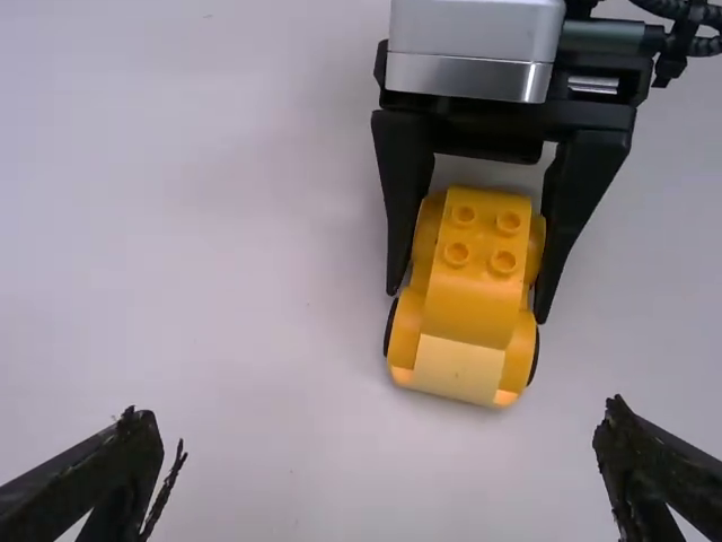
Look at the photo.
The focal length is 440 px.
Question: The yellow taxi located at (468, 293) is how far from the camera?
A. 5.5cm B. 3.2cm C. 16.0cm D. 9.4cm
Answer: C. 16.0cm

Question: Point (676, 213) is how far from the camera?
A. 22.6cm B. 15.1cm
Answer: A. 22.6cm

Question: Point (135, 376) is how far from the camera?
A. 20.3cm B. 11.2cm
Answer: A. 20.3cm

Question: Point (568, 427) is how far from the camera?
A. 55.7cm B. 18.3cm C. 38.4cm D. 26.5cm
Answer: B. 18.3cm

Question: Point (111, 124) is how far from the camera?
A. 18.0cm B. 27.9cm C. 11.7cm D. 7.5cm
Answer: B. 27.9cm

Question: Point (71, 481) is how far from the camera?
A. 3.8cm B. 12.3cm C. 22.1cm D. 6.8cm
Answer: D. 6.8cm

